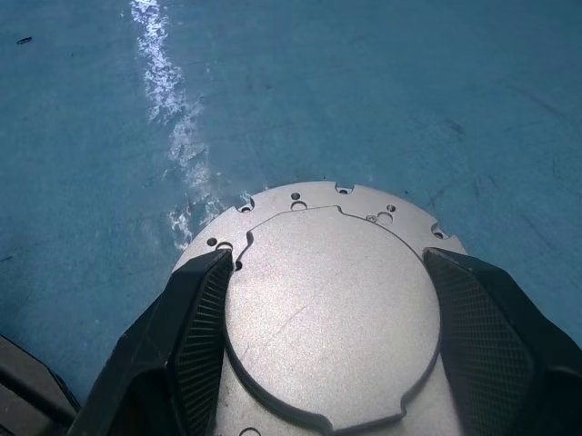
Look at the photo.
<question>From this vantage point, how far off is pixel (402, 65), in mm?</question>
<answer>217 mm.</answer>
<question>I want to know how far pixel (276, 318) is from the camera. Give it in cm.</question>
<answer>9.0 cm.</answer>
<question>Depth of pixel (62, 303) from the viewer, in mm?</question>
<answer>133 mm.</answer>
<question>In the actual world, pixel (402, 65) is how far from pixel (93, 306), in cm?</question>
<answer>20.8 cm.</answer>
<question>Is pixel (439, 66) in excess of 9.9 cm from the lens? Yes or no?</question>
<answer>Yes.</answer>
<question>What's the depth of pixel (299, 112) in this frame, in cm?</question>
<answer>19.3 cm.</answer>
